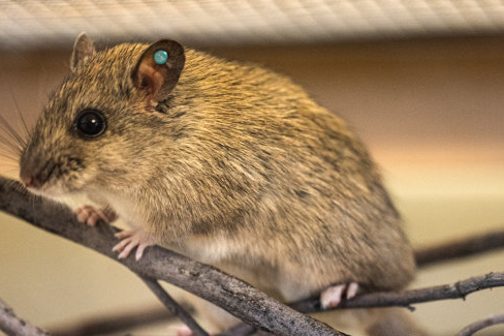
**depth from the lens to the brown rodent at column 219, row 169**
Around 13.9 in

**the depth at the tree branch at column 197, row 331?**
Around 14.0 in

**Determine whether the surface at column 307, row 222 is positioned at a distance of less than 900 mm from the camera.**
Yes

